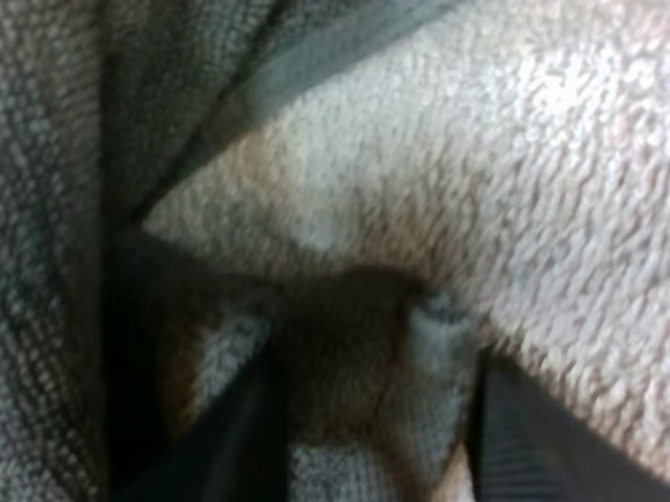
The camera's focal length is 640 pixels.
> Pixel [369, 388] is less than 70 millimetres from camera, true? Answer in JSON.
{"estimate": false}
> Camera-to-pixel [573, 304] range? Use mm. No need to be exact. Answer in JSON.
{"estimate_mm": 104}
> Estimate the distance from the camera to pixel [551, 343]. Use mm. No need to be exact. Answer in JSON.
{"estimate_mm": 107}
> Give me the depth of pixel [117, 103]. Use mm. No need to be exact. Answer in JSON.
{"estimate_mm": 122}
> What distance separates pixel [329, 161] from the camera? Use mm. No need to be exact. Answer in JSON.
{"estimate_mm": 114}
> Would you say pixel [604, 277] sits under 75 millimetres away from the camera? Answer in JSON.
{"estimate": false}
